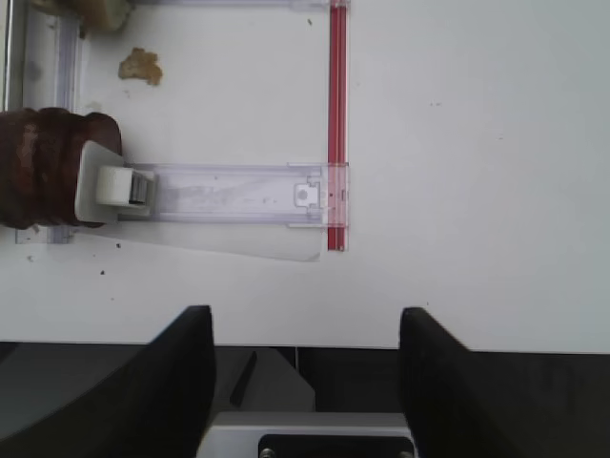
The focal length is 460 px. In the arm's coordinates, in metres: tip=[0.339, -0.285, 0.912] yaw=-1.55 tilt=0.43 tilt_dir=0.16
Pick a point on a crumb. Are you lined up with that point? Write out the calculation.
Crumb: at (140, 66)
Spot straight below the gripper: (321, 283)
Offset right in the picture ~ -0.109 m
Offset up in the picture ~ 0.129 m
Picture right, in the arm's axes = (cos(yaw), sin(yaw)) = (cos(-1.55), sin(-1.55)) = (0.021, -1.000)
Picture up, in the arm's axes = (-sin(yaw), cos(yaw)) = (1.000, 0.021)
Move = offset right * picture right + offset up * picture up = -0.109 * (0.021, -1.000) + 0.129 * (1.000, 0.021) = (0.127, 0.112) m
Target = tip + move = (0.339, -0.285) + (0.127, 0.112) = (0.466, -0.173) m
Length of the move = sqrt(0.127**2 + 0.112**2) = 0.169 m
Lined up (within 0.02 m)? 0.169 >= 0.02, so no
